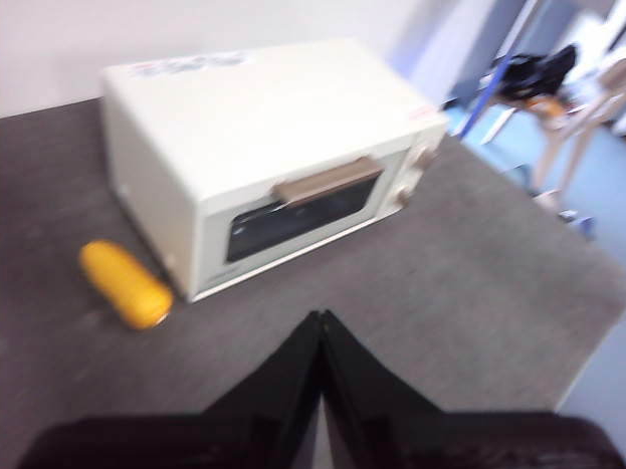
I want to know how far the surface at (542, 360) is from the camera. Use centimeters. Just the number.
62.3
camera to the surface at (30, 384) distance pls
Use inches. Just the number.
17.9
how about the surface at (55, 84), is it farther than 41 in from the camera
nope
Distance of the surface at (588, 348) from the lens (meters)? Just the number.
0.656
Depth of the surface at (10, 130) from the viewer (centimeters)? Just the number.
66.2
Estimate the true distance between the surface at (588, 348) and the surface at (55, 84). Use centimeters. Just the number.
87.3
